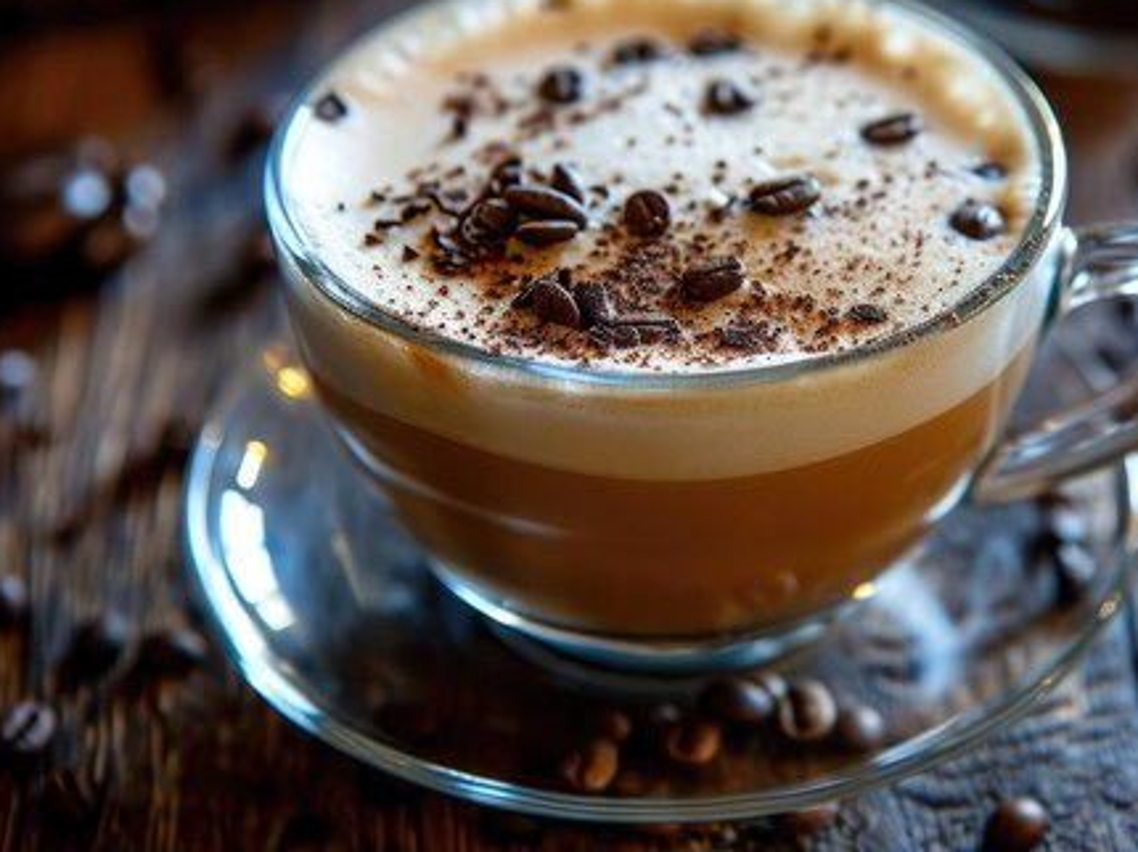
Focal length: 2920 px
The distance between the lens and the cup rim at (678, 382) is 32 centimetres.
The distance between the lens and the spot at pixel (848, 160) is 35 centimetres.
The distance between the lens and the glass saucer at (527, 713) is 36 centimetres.
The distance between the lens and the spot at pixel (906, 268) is 33 centimetres.
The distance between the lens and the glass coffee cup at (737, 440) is 32 centimetres.
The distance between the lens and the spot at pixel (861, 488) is 34 centimetres.
